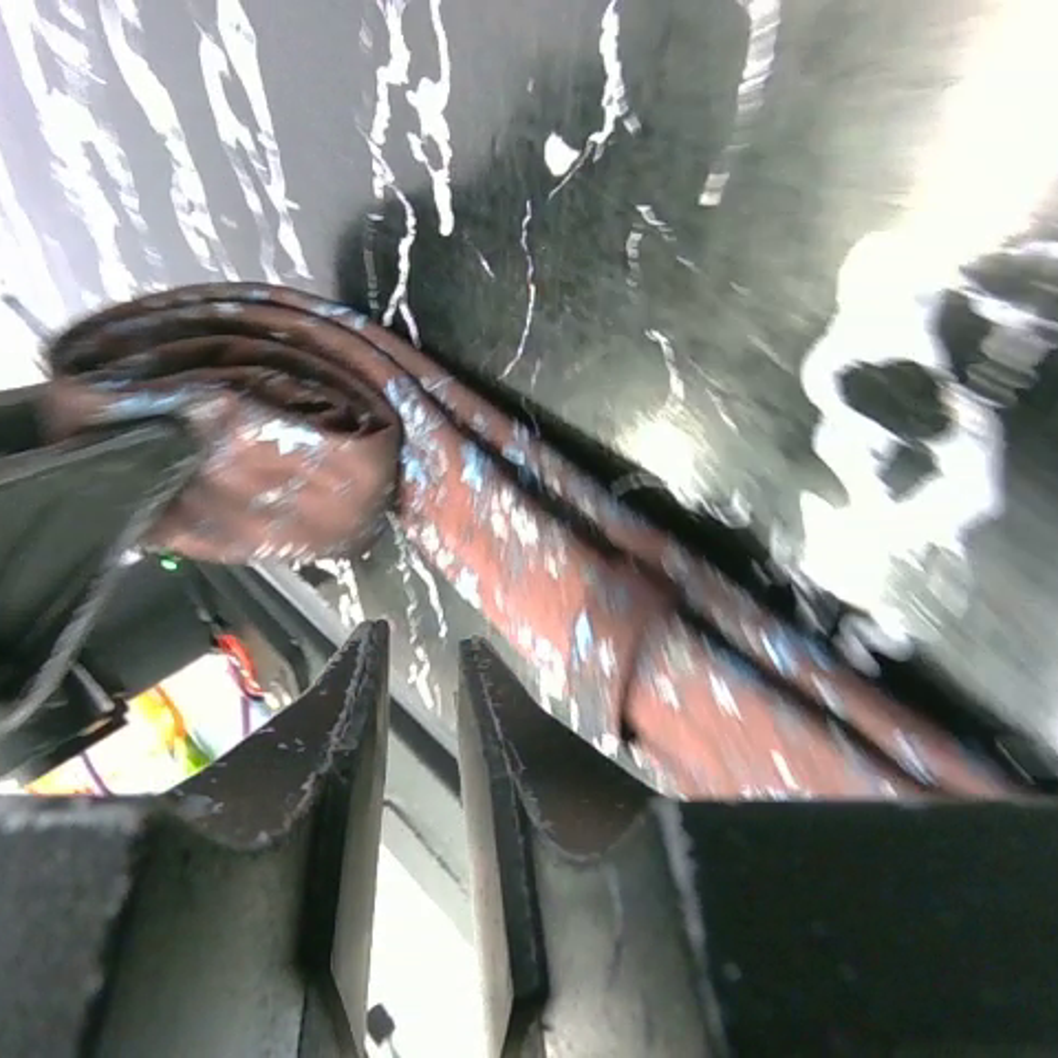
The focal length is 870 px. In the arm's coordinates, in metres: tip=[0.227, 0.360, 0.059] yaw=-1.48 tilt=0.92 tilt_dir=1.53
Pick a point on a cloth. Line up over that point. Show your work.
Cloth: pixel (329, 424)
Going straight down, the gripper lands at: (565, 561)
Offset right in the picture ≈ -0.065 m
Offset up in the picture ≈ 0.000 m
Picture right, in the arm's axes = (cos(yaw), sin(yaw)) = (cos(-1.48), sin(-1.48)) = (0.091, -0.996)
Picture up, in the arm's axes = (-sin(yaw), cos(yaw)) = (0.996, 0.091)
Move = offset right × picture right + offset up × picture up = -0.065 × (0.091, -0.996) + 0.000 × (0.996, 0.091) = (-0.006, 0.065) m
New position = tip + move = (0.227, 0.360) + (-0.006, 0.065) = (0.221, 0.425) m
Length of the move = √((-0.006)² + 0.065²) = 0.065 m
Already lined up (within 0.02 m)? 0.065 ≥ 0.02, so no
